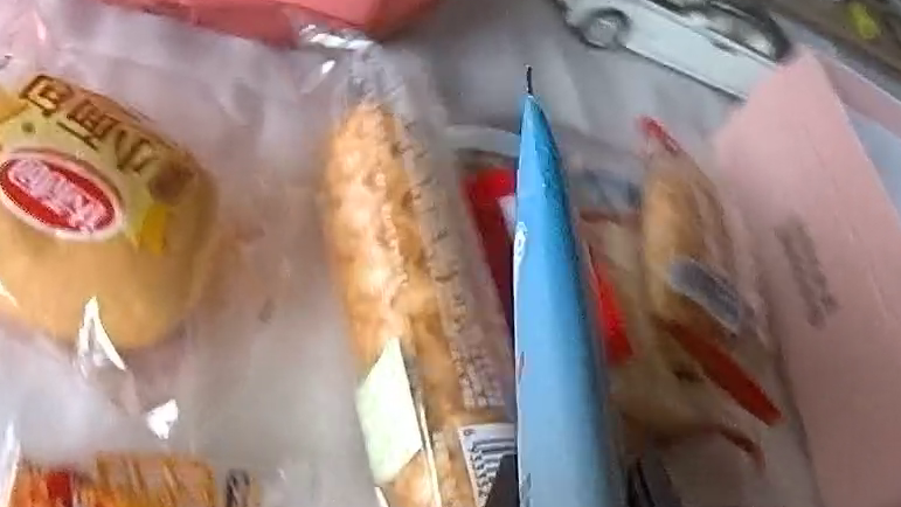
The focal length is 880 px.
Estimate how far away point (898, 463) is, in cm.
25.4
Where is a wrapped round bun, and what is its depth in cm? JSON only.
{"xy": [75, 228], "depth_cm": 14.6}
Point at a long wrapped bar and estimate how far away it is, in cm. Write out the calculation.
Pixel: (414, 304)
Opposite edges: (339, 298), (484, 270)
Size in pixels = √((484 − 339)² + (298 − 270)²) = 148 px
Real size ≈ 3.4 cm
Depth = focal length × real size / size in pixels = 880 × 3.4 / 148 = 20.2 cm
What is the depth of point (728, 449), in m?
0.24
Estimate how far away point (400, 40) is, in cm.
29.8
